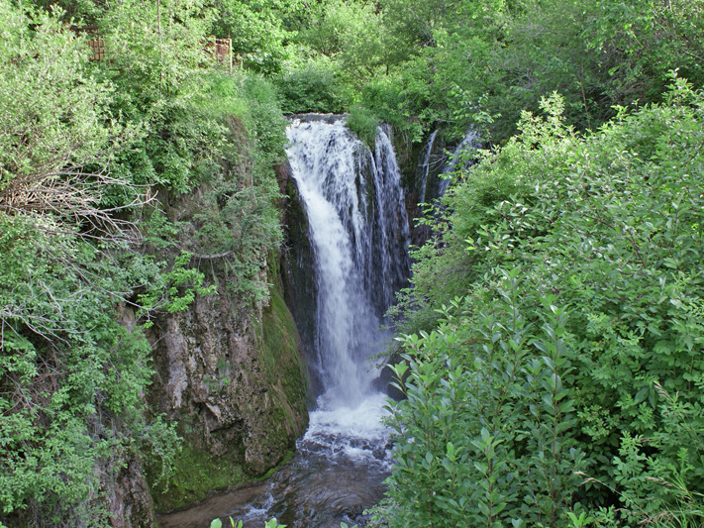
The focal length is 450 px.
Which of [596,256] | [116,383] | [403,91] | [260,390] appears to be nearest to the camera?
[596,256]

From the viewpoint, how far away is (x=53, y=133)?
15.0 ft

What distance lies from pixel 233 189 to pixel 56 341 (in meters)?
3.77

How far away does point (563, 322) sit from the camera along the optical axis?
236 centimetres

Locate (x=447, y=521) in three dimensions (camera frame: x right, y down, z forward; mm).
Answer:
(492, 1339, 2331)

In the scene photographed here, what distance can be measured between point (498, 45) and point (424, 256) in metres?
8.81

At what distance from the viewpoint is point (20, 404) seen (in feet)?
14.2

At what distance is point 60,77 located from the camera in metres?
4.86

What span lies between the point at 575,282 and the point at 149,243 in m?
5.96

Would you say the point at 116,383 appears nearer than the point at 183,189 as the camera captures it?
Yes

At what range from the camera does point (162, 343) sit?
6906 mm

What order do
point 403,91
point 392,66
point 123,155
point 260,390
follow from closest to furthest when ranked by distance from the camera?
1. point 123,155
2. point 260,390
3. point 403,91
4. point 392,66

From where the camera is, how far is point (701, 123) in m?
4.30

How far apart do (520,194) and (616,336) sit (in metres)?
3.03

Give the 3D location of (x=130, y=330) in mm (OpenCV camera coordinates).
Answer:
(-3091, 924, 6113)

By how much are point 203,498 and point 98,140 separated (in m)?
5.38

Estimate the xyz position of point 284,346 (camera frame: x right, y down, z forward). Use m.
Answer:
(-1.41, 1.71, 9.22)

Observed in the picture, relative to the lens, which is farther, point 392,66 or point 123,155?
point 392,66

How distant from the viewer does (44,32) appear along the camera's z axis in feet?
16.4

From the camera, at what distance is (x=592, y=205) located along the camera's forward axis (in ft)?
12.4

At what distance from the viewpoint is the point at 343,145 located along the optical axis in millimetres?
12209

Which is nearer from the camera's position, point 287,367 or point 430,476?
point 430,476

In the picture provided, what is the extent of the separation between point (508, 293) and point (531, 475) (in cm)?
104
